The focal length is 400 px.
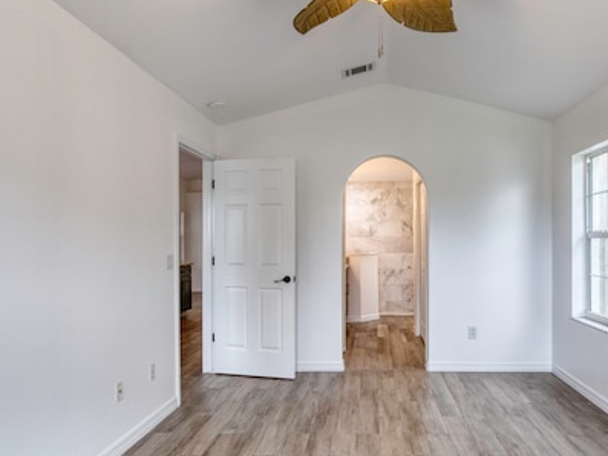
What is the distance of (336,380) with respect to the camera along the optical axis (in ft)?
11.7

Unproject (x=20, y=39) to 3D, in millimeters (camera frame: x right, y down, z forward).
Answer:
(-1165, -790, 1961)

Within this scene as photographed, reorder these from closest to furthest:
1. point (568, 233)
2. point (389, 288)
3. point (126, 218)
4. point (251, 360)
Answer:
point (126, 218)
point (568, 233)
point (251, 360)
point (389, 288)

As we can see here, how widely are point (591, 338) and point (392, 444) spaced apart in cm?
180

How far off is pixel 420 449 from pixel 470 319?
167 cm

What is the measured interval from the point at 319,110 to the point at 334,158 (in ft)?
1.58

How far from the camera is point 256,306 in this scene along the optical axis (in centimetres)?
376

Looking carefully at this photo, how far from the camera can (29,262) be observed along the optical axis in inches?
76.9

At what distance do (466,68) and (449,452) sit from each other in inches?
107

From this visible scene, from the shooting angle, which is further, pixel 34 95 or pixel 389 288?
pixel 389 288

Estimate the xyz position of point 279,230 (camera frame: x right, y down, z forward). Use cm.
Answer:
(-19, 3, 374)

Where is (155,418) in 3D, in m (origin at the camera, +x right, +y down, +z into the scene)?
(-0.97, 1.30, 2.86)

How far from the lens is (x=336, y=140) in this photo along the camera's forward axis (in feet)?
12.9

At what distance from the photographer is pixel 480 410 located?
107 inches

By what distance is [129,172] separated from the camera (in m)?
2.72

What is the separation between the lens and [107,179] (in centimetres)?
251

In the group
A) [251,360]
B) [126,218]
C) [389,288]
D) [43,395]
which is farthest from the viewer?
[389,288]

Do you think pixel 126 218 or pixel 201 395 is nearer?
pixel 126 218

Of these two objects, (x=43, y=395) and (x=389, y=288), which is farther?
(x=389, y=288)

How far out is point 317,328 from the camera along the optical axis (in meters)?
3.85

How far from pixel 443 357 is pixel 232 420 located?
6.45 ft

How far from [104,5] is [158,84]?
0.85 meters

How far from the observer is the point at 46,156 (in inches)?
81.9
